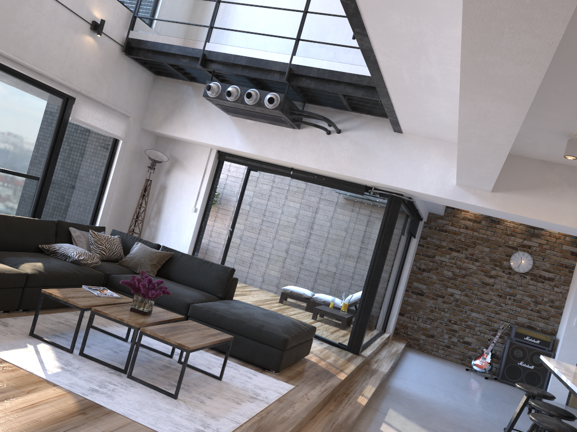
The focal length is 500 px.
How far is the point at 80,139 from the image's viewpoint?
598 cm

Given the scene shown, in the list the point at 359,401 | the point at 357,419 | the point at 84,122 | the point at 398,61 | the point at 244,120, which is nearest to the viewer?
the point at 398,61

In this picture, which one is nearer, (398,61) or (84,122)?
(398,61)

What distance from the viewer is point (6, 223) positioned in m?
4.63

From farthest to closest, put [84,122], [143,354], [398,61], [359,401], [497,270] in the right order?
1. [497,270]
2. [84,122]
3. [359,401]
4. [143,354]
5. [398,61]

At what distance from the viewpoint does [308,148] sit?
6029 millimetres

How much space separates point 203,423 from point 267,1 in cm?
449

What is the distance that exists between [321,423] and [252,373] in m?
0.73

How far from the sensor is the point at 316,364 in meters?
5.11

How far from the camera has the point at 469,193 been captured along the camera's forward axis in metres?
5.40

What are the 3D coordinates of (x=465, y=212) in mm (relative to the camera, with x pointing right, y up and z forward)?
(3126, 190, 8812)

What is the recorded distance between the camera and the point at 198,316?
464cm

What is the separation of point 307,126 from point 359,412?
131 inches

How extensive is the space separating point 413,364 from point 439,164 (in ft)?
11.2

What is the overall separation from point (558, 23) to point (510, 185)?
12.5 feet

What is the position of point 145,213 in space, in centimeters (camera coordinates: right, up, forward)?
(-204, 15, 712)

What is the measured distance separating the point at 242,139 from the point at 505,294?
17.4ft

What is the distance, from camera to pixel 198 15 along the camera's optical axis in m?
5.82

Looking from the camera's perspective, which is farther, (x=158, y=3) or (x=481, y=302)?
(x=481, y=302)

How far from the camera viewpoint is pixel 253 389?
382cm

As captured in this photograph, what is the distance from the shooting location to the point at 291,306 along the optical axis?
6798 mm

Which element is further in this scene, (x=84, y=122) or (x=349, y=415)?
(x=84, y=122)

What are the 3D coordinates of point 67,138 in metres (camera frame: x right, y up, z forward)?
(-2.56, 0.99, 5.78)
